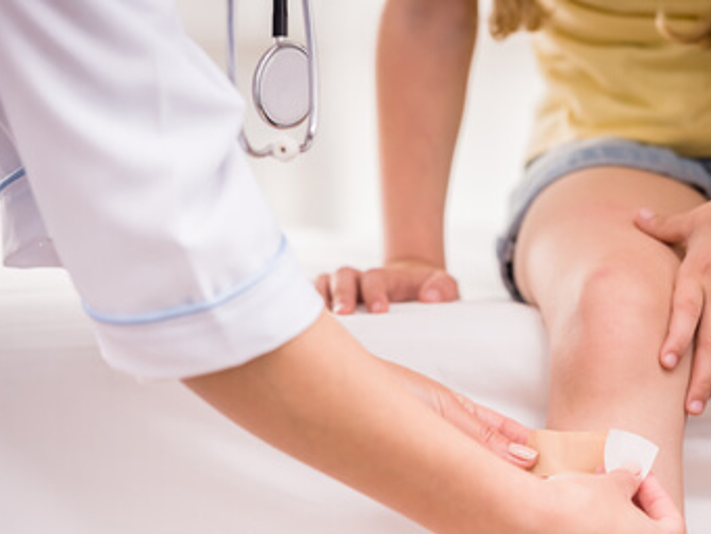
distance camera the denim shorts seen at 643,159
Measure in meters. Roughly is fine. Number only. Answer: 1.13
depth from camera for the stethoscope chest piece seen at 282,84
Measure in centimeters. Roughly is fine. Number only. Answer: 87
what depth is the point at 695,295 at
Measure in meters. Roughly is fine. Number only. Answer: 0.94
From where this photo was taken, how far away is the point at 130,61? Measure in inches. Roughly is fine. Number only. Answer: 27
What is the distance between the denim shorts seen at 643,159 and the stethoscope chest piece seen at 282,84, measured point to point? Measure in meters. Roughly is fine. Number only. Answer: 0.34
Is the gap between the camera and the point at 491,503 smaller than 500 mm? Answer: no
